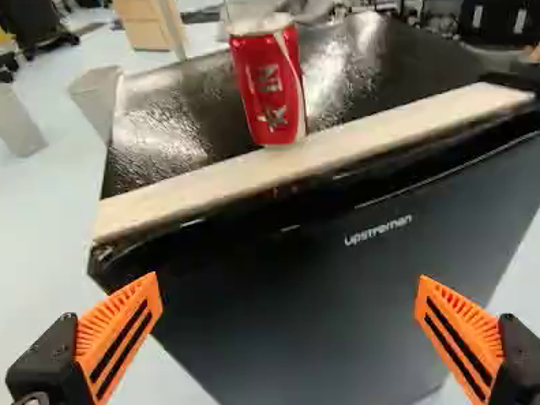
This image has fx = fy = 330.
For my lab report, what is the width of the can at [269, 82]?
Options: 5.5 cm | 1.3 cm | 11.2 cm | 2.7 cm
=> 5.5 cm
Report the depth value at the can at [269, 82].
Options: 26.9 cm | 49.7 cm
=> 26.9 cm
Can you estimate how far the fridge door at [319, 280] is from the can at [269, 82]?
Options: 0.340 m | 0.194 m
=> 0.194 m
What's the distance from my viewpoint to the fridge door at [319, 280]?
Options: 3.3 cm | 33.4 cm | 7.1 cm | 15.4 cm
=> 33.4 cm
